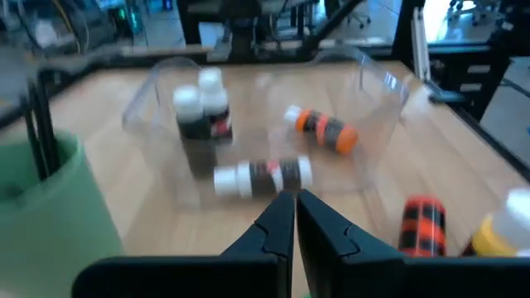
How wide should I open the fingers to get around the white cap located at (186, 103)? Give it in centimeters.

About 2.6 cm

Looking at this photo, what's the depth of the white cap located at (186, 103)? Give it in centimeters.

About 25.7 cm

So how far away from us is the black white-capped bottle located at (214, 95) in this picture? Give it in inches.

About 10.9 in

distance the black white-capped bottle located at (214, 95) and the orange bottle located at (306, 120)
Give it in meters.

About 0.129 m

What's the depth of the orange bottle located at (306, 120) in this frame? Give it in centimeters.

About 34.8 cm

